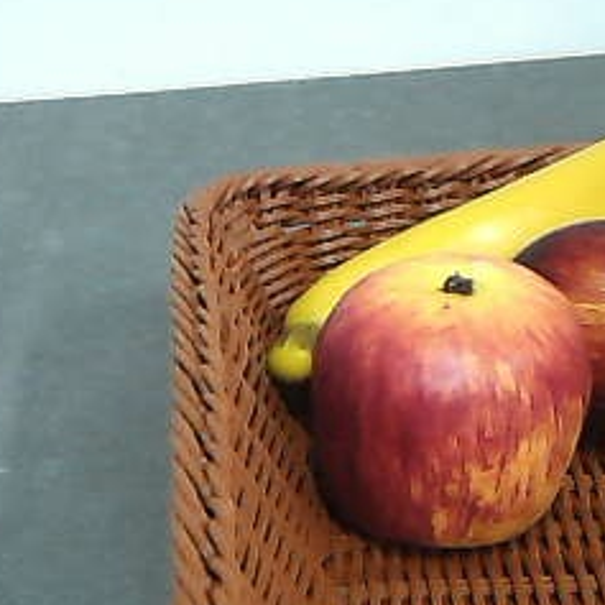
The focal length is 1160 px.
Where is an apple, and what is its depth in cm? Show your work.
Position in the image: (453, 373)
Endpoints: (436, 548), (461, 255)
Span in the image = sqrt((461 - 436)**2 + (548 - 255)**2) = 294 px
Physical span ~ 7.5 cm
Distance from the camera = focal length * physical span / span in the image = 1160 * 7.5 / 294 = 29.6 cm
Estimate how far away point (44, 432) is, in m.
0.386
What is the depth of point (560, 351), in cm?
28.0
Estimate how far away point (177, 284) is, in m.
0.342
